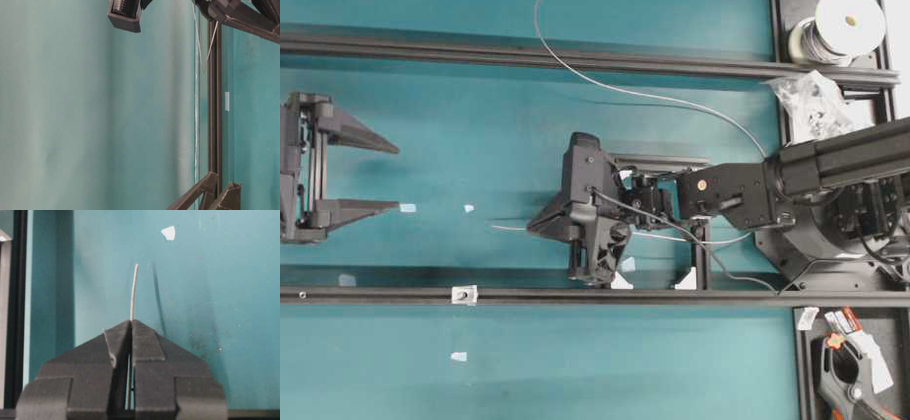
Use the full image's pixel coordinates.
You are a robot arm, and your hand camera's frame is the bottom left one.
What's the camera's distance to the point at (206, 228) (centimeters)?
The distance from the camera to the point at (206, 228) is 20.5 centimetres.
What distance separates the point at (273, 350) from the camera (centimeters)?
The distance between the lens and the point at (273, 350) is 18.1 centimetres.
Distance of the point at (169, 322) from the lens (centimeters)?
The distance between the lens and the point at (169, 322) is 19.4 centimetres.
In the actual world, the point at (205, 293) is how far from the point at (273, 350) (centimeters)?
The real-world distance between the point at (205, 293) and the point at (273, 350) is approximately 5.7 centimetres.
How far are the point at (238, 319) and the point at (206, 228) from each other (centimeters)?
Between the point at (238, 319) and the point at (206, 228), the distance is 7.0 centimetres.
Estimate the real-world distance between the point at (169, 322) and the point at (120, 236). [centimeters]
The estimated distance from the point at (120, 236) to the point at (169, 322) is 7.5 centimetres.
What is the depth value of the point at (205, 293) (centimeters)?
Judging by eye, the point at (205, 293) is 19.5 centimetres from the camera.
